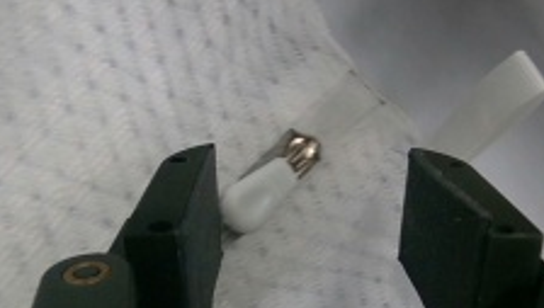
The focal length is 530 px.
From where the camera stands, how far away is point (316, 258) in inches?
4.81

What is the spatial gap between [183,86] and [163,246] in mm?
58

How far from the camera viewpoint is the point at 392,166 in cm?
13.6

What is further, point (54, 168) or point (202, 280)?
point (54, 168)

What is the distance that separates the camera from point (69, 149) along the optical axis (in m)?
0.105

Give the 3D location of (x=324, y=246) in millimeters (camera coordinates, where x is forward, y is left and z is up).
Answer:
(124, -12, -22)

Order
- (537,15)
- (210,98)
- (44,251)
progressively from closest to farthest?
(44,251), (210,98), (537,15)

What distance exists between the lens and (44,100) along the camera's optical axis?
10.5 centimetres

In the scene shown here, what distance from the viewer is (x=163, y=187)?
8.3 centimetres

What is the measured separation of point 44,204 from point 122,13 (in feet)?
0.150

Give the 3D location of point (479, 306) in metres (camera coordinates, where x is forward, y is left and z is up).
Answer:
(0.077, -0.031, -0.023)

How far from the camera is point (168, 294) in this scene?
7.2 cm

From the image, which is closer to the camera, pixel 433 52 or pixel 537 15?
pixel 433 52

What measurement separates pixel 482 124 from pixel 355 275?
0.047 metres

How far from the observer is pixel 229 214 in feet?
0.369

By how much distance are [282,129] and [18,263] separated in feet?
0.212

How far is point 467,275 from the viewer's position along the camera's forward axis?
0.079m

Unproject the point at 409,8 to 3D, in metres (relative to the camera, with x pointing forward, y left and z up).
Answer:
(0.175, -0.044, 0.047)

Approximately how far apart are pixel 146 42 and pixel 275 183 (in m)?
0.042

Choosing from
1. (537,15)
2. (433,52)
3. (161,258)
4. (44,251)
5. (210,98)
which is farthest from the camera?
(537,15)

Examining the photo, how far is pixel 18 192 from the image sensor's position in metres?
0.098

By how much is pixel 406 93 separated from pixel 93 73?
0.091m
